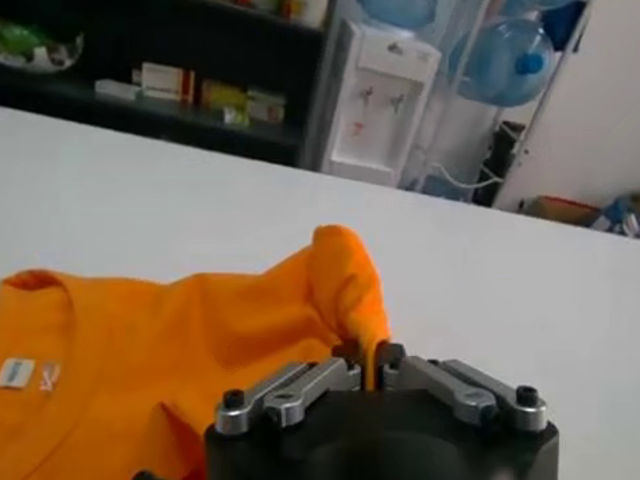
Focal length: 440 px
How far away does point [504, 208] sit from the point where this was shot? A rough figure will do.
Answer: The estimated depth of point [504, 208] from the camera is 2145 mm.
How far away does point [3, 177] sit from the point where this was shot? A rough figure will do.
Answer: The estimated depth of point [3, 177] from the camera is 422 mm.
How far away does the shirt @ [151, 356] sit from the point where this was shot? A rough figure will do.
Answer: The estimated depth of the shirt @ [151, 356] from the camera is 277 mm.
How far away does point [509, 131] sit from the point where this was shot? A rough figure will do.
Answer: The estimated depth of point [509, 131] from the camera is 1761 mm.
